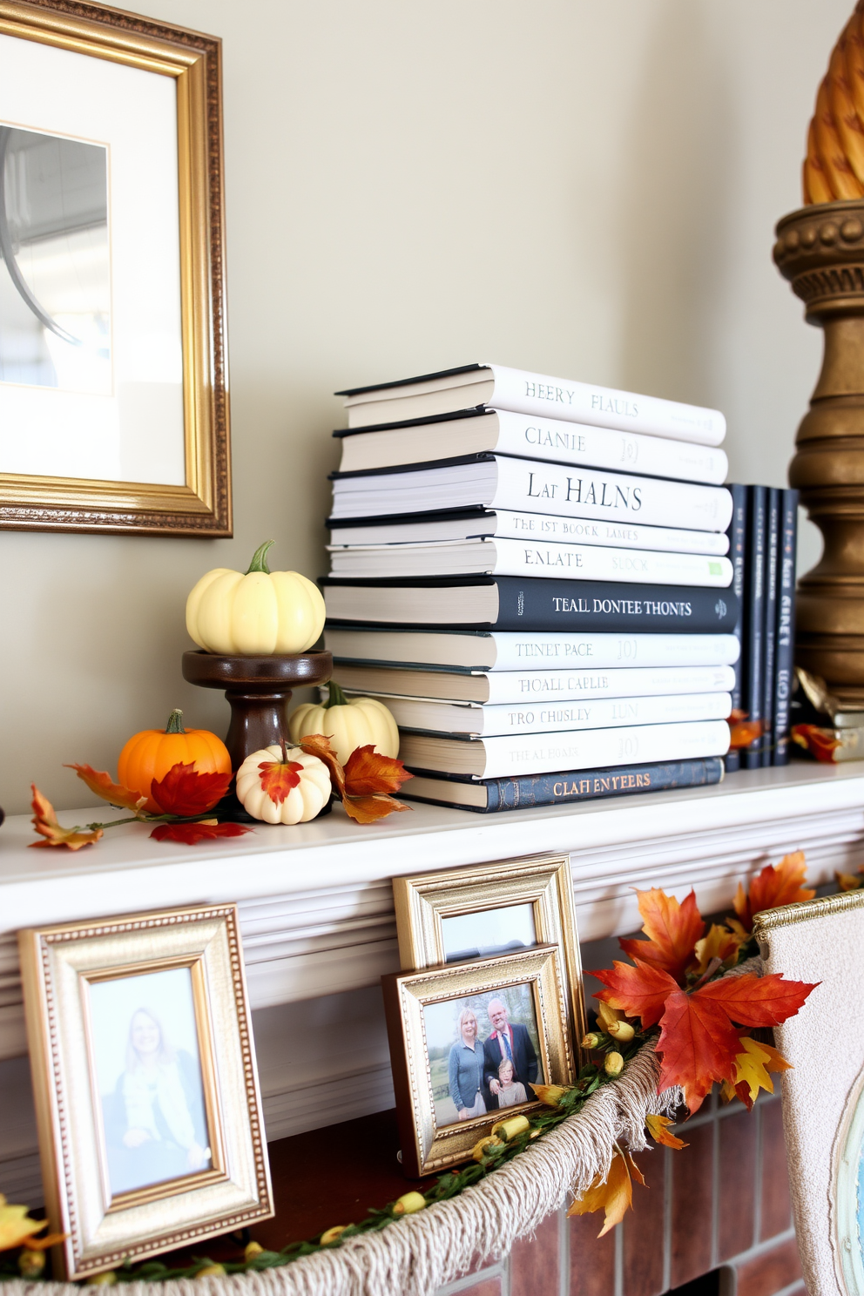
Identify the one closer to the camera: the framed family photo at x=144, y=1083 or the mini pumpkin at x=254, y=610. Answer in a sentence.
In the comparison between the framed family photo at x=144, y=1083 and the mini pumpkin at x=254, y=610, the closer to the camera is the framed family photo.
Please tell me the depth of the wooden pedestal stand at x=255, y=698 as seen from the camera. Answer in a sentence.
The range from the camera to the wooden pedestal stand at x=255, y=698 is 94.0 centimeters.
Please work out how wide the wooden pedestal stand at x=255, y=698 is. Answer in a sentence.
For the wooden pedestal stand at x=255, y=698, the width is 10.7 centimeters.
